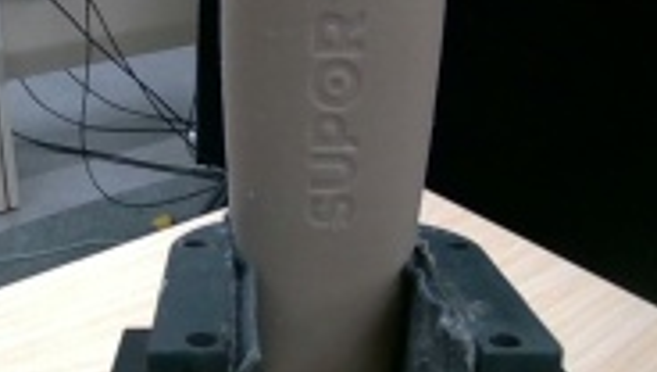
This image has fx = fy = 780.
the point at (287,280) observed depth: 0.09 m
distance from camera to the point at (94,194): 1.95 m
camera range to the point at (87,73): 2.26 m
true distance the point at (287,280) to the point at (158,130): 2.25 m
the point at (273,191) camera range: 0.09 m
